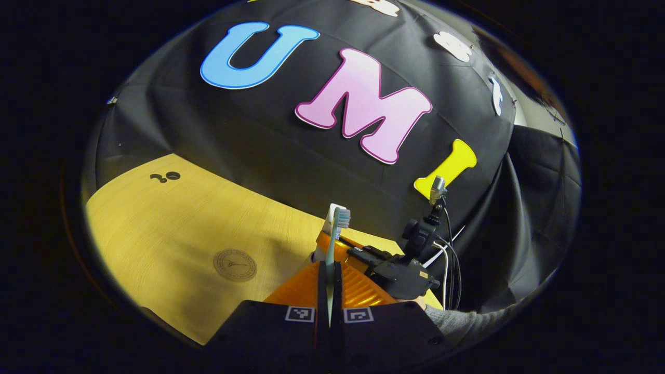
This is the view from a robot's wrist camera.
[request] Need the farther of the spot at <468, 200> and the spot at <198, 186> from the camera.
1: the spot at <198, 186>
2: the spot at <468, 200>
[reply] 2
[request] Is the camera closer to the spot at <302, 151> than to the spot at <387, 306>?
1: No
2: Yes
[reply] 1
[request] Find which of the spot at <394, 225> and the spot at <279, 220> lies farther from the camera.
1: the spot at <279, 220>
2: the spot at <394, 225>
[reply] 2
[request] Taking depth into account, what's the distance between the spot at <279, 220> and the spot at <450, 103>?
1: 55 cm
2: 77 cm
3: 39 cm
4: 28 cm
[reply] 2
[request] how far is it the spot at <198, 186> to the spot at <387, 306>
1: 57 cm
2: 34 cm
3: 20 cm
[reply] 1
